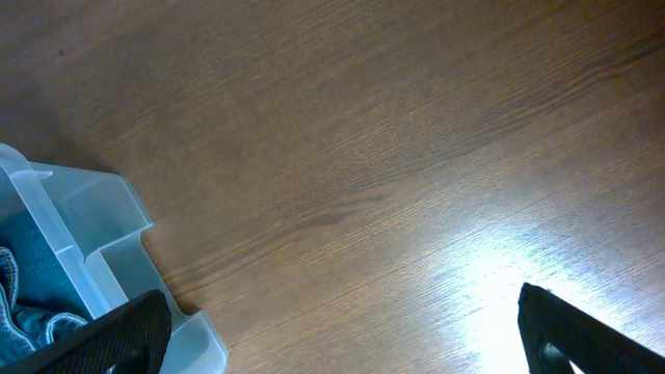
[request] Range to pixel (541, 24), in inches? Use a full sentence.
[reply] Pixel (541, 24) is at a depth of 13.5 in.
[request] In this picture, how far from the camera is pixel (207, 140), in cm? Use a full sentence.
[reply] In camera coordinates, pixel (207, 140) has a depth of 35.0 cm.
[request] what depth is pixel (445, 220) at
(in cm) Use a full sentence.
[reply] From the viewpoint of this photo, pixel (445, 220) is 35.2 cm away.
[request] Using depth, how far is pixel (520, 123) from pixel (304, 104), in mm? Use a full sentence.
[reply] Pixel (520, 123) and pixel (304, 104) sit about 224 mm from each other.
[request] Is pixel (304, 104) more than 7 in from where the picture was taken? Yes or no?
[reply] Yes.
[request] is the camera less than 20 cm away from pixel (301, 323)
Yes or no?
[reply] No.
